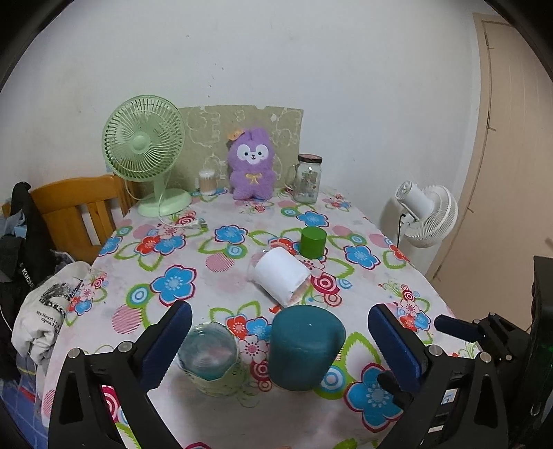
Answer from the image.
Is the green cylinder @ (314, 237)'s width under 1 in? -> no
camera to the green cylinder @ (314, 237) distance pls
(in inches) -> ~15.5 in
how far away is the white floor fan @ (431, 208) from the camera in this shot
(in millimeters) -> ~679 mm
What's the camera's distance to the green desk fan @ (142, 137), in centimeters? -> ~36.1 cm
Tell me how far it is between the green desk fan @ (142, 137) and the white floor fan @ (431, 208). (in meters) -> ~0.967 m
